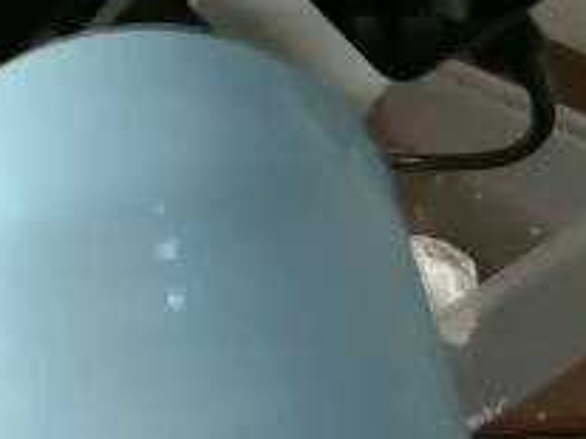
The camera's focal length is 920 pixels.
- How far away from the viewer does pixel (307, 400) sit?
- 8.1 centimeters
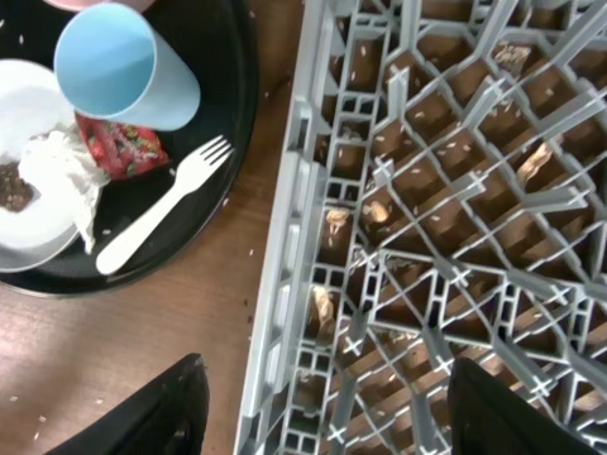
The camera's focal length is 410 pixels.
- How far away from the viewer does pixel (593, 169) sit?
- 28.6 centimeters
